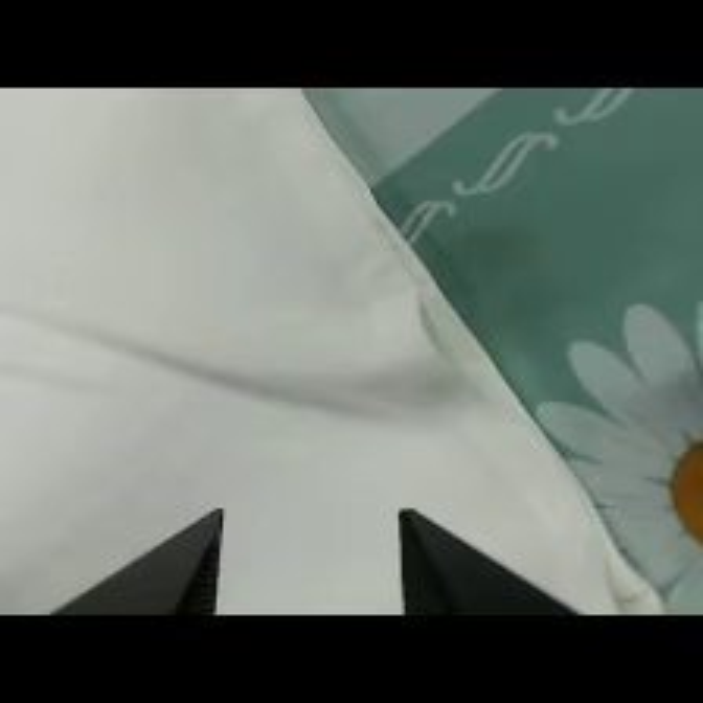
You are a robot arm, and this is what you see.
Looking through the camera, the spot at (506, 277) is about 222 millimetres away.
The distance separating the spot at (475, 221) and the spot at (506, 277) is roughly 20 millimetres.
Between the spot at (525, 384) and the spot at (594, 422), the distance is 23 millimetres.
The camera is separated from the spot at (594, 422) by 217 millimetres.
